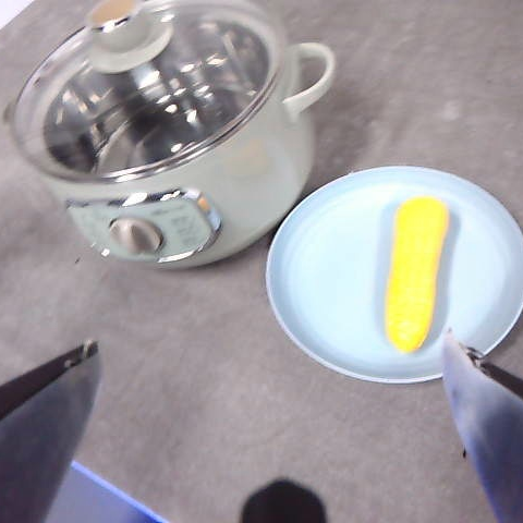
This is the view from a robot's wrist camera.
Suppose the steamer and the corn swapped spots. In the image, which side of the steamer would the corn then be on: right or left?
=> left
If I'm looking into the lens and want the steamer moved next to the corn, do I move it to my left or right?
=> left
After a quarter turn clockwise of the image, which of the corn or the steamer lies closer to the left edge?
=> the corn
